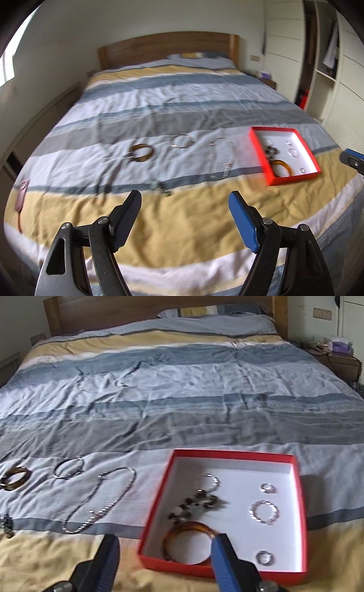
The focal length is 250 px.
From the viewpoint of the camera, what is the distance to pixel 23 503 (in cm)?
39.8

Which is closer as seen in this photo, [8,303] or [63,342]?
[63,342]

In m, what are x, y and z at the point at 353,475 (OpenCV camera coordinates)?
(0.315, 0.047, 0.379)

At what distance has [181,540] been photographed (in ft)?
1.061

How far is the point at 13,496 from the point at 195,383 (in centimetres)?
61.7

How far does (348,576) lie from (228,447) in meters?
0.313

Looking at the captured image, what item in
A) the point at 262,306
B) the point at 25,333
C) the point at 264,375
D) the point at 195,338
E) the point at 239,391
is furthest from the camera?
the point at 25,333

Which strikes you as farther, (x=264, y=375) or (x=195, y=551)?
(x=264, y=375)

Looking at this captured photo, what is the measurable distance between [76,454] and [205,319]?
52.36 inches

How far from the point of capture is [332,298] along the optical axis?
1488 mm

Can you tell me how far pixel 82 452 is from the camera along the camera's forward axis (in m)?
0.522

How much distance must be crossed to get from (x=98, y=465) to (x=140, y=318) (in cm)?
157.0

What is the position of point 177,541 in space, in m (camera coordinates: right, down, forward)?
(-0.005, 0.131, 0.322)

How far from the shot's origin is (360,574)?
0.232 m

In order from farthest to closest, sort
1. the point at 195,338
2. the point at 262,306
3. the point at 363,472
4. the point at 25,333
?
the point at 25,333 > the point at 262,306 > the point at 195,338 > the point at 363,472

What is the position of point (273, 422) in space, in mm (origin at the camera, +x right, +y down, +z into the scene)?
(210, -53, 551)

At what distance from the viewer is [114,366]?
106.4cm

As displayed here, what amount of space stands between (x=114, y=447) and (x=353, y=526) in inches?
18.60

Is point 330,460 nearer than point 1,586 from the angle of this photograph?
No

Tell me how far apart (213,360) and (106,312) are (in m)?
1.181

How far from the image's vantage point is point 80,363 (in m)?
1.210

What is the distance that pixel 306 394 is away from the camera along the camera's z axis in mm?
686

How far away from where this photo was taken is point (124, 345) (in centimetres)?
135.6
